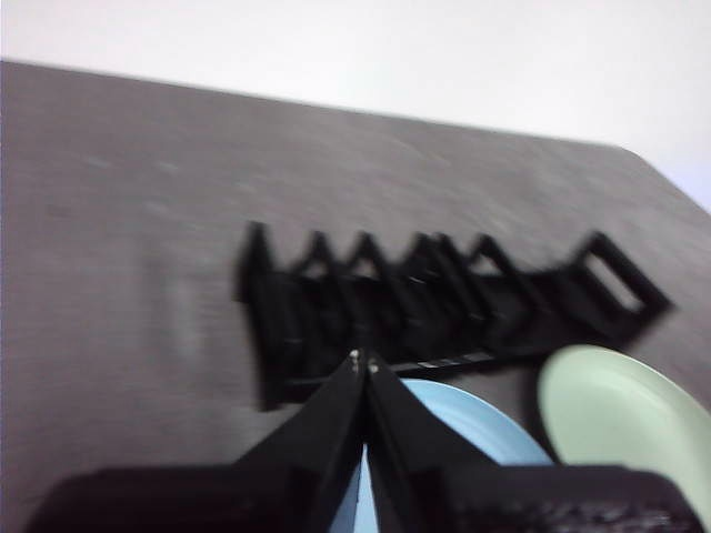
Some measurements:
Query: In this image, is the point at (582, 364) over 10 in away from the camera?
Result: yes
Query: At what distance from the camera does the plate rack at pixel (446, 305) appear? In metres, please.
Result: 0.423 m
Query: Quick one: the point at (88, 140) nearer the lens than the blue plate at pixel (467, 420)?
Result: no
